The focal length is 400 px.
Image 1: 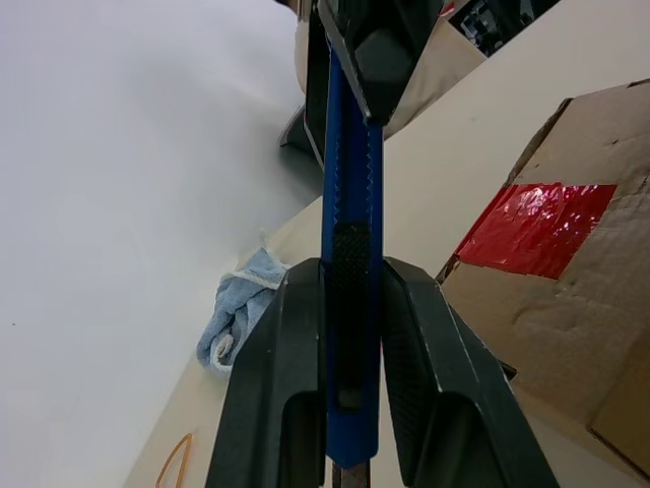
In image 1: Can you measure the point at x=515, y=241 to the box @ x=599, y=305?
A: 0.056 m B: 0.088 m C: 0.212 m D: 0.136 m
A: 0.056 m
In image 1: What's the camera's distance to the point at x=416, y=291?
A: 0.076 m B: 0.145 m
A: 0.076 m
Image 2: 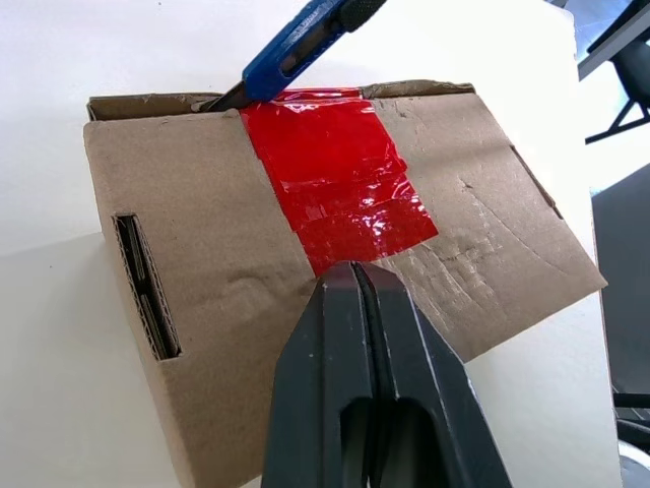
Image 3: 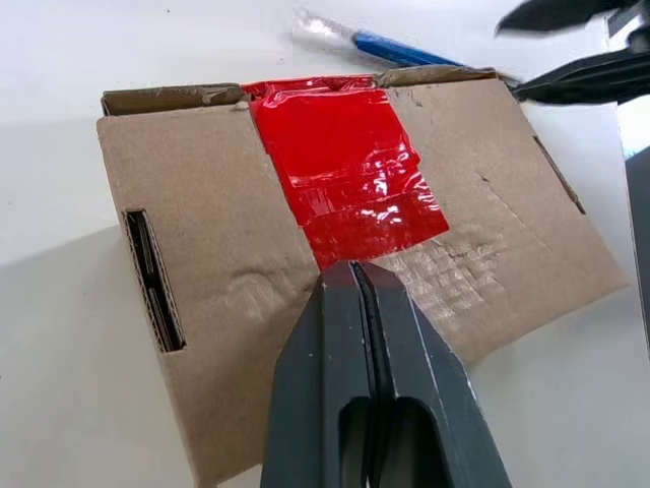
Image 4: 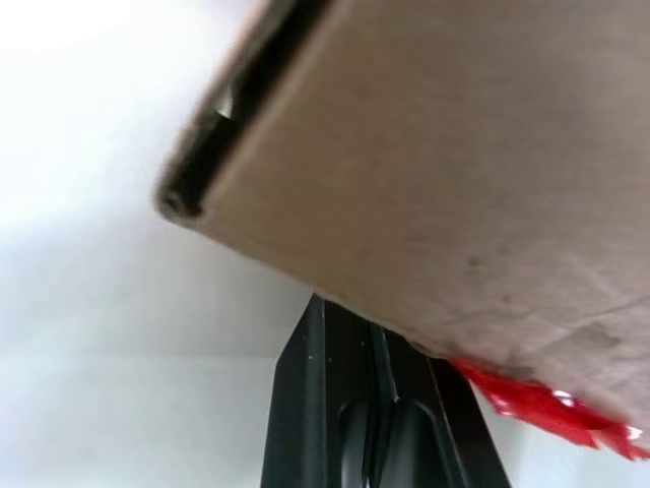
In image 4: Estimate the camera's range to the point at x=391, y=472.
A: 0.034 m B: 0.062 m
B: 0.062 m
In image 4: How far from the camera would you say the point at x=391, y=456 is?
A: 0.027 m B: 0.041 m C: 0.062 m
C: 0.062 m
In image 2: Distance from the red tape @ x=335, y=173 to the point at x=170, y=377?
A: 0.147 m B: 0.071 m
B: 0.071 m
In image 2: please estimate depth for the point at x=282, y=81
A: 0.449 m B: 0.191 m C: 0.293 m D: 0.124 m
D: 0.124 m
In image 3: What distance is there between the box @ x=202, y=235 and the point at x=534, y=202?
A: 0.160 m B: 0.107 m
B: 0.107 m
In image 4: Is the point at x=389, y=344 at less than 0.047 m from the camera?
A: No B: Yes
A: No
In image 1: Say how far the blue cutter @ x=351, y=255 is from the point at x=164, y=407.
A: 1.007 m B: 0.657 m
B: 0.657 m
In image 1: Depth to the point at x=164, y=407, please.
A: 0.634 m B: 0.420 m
A: 0.634 m
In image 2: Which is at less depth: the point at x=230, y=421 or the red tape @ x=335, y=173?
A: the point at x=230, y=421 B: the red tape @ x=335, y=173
A: the point at x=230, y=421
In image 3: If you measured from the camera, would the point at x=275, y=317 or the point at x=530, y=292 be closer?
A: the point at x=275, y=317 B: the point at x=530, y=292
A: the point at x=275, y=317
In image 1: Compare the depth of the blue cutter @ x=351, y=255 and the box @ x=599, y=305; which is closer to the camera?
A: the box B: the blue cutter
B: the blue cutter
